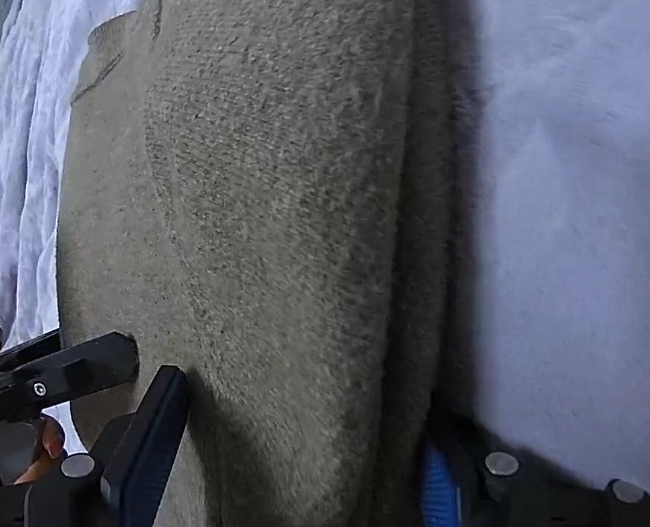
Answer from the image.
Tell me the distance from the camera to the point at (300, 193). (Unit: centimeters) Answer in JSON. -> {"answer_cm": 8.9}
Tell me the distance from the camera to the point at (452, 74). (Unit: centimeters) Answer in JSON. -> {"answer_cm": 9.3}
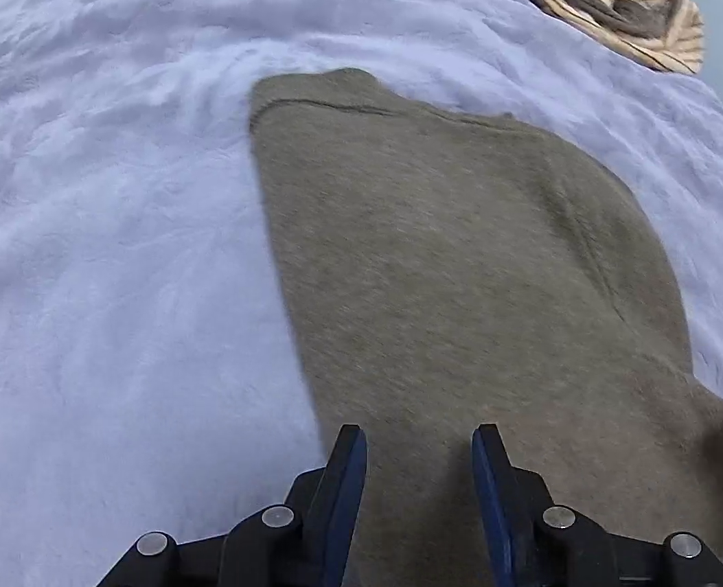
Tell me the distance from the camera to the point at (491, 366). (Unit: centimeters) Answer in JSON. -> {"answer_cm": 16.4}
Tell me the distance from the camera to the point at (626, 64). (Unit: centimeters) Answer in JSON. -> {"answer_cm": 32.3}
